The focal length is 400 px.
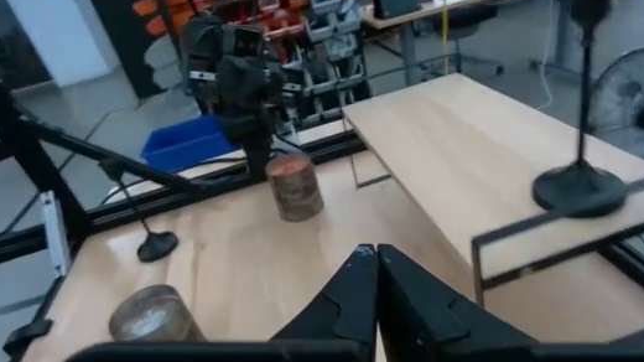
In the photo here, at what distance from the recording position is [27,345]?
1.807 ft

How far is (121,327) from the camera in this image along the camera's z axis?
41.9cm

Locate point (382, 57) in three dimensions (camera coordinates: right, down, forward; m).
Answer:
(0.618, -1.262, 4.088)

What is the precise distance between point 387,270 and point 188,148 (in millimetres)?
2435

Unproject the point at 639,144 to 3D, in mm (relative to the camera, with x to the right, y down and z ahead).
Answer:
(1358, -156, 1644)

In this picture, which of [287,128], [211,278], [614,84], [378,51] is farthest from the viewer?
[378,51]

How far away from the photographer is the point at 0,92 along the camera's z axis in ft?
2.081

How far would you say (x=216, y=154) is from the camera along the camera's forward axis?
239.0cm

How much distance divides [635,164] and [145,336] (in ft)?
1.598

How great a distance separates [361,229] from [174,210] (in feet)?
1.296

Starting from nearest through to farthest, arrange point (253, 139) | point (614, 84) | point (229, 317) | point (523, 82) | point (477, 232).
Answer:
point (477, 232), point (229, 317), point (253, 139), point (614, 84), point (523, 82)

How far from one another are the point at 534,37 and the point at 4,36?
527.2cm

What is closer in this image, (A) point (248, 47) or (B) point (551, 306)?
(B) point (551, 306)

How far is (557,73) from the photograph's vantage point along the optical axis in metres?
2.917

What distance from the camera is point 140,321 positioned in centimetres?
42.5

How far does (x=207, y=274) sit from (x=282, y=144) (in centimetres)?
33.9

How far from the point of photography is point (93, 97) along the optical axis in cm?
458.0

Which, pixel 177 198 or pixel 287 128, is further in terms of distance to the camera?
pixel 287 128

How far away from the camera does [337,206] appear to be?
0.663 metres

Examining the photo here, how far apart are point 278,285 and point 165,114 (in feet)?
13.407

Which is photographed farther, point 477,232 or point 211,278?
point 211,278

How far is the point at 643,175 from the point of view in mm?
326

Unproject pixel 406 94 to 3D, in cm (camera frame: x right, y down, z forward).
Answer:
(12.9, -13.0, 60.3)
